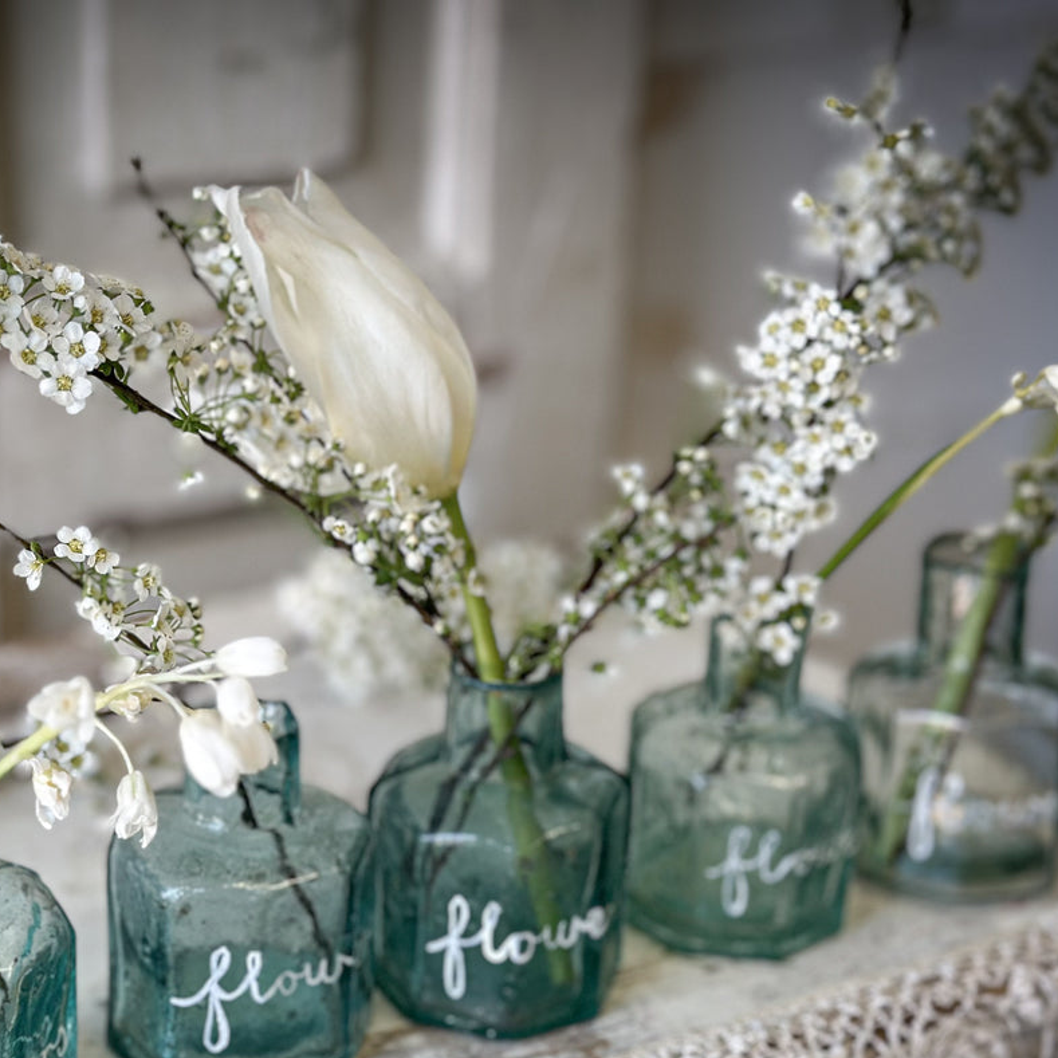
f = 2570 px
Looking at this photo, what's the depth of the white tulip bud at pixel 357,331?
[A] 16.2 inches
[B] 32.7 inches
[A] 16.2 inches
Using depth, how far is the spot at 1046,798 from the spot at 91,176?
[A] 12.7 inches
[B] 2.7 inches
[C] 5.8 inches
[A] 12.7 inches
So how far away from us is the green flower stem at pixel 991,600 in this picture?
[A] 20.4 inches
[B] 12.9 inches
[A] 20.4 inches
Camera-to-white spirea blossom at pixel 824,357 range?
[A] 17.0 inches
[B] 4.5 inches
[C] 2.3 inches
[D] 8.8 inches
[A] 17.0 inches
